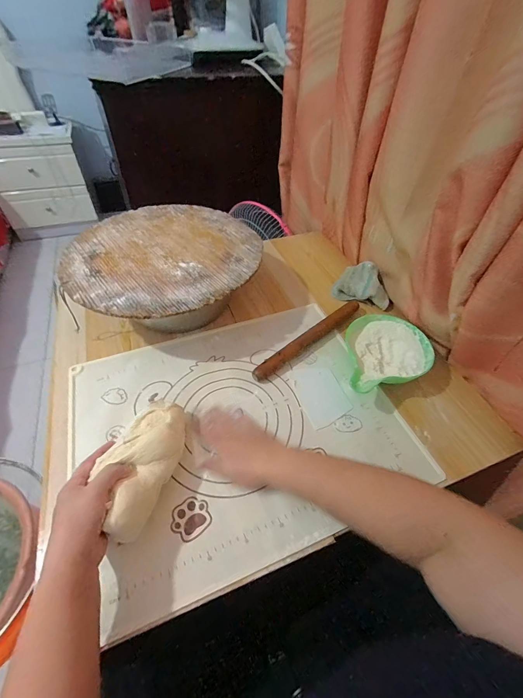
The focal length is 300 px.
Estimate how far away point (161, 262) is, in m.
0.58
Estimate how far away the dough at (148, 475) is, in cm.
39.5
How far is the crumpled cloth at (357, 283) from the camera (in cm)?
69.0
